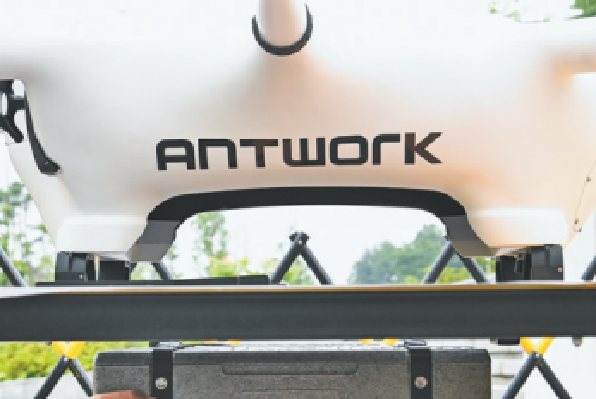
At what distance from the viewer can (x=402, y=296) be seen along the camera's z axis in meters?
0.90

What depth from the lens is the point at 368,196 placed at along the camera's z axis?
1550mm

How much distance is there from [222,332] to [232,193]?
2.17 ft

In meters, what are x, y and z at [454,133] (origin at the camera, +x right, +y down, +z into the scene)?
(0.20, -0.08, 1.42)

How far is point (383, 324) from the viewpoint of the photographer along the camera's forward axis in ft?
2.94

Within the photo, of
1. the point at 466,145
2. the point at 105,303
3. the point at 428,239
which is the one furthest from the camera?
the point at 428,239

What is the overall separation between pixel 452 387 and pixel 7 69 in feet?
2.32

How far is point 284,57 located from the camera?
1.35 metres

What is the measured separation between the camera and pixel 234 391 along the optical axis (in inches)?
52.5

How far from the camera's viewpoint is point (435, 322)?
91 centimetres

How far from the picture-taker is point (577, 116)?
1478 mm

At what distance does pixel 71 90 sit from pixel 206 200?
256 mm

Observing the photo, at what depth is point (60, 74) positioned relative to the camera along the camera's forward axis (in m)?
1.42

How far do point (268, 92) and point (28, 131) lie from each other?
1.19ft

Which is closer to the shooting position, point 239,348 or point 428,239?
point 239,348

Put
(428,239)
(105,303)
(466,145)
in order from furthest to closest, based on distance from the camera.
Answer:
(428,239)
(466,145)
(105,303)

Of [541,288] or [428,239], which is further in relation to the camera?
[428,239]

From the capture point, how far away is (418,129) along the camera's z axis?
1414 millimetres

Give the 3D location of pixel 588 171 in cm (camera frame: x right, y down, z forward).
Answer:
(39, -4, 152)

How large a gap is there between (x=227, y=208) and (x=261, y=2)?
45cm

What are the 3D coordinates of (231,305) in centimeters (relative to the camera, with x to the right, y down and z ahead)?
(-6, 9, 90)

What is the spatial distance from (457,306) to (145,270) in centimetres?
809
